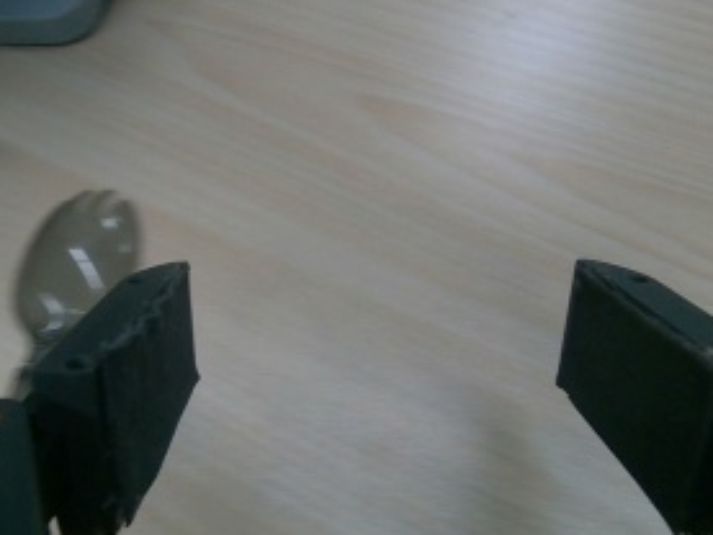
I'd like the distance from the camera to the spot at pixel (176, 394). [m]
I'd estimate 0.084m.
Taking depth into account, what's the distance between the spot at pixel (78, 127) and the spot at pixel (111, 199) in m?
Around 0.034m, point to point.
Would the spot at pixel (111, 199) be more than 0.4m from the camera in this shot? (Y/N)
N
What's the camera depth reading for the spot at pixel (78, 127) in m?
0.170m from the camera.
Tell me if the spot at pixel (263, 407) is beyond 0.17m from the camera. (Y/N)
N
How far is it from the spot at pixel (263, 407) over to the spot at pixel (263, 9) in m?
Looks like 0.150m.
